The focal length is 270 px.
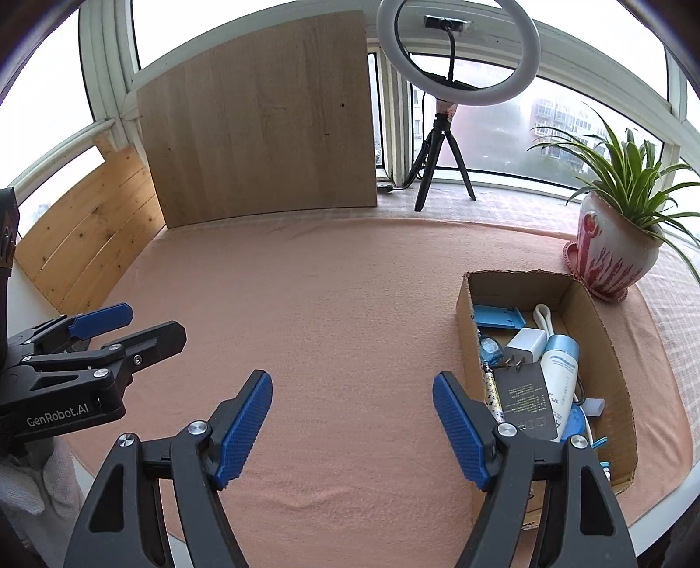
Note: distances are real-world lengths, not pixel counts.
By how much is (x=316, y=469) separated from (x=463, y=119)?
0.681 meters

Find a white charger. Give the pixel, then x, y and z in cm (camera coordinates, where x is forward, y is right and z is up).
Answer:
[527, 343], at (23.0, 18.0, -4.1)

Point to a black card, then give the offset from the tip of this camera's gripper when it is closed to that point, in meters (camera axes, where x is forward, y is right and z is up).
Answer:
(525, 398), offset (0.063, 0.153, -0.048)

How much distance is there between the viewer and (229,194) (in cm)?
51.7

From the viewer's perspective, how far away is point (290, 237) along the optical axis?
46.5 centimetres

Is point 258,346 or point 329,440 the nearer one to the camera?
point 329,440

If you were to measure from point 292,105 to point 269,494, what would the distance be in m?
0.579

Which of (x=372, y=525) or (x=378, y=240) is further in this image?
(x=378, y=240)

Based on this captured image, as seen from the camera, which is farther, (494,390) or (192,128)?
(192,128)

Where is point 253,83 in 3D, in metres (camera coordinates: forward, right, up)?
(0.359, -0.186, 0.419)

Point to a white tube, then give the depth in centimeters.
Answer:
[559, 375], 18.9 centimeters

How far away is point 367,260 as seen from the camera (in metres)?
0.399

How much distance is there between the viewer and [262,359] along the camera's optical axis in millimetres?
305

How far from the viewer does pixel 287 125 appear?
0.416 metres

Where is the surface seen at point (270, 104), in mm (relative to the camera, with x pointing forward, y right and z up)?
(389, -153, 375)

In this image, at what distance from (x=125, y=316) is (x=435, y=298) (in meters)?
0.343

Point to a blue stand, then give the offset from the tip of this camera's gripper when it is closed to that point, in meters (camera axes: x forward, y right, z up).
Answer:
(499, 316), offset (0.157, 0.175, 0.021)

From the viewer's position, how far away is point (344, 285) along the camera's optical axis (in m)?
0.370

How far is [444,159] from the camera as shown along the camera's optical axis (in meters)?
0.552

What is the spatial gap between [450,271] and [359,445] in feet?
0.864

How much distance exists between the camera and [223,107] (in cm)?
39.0
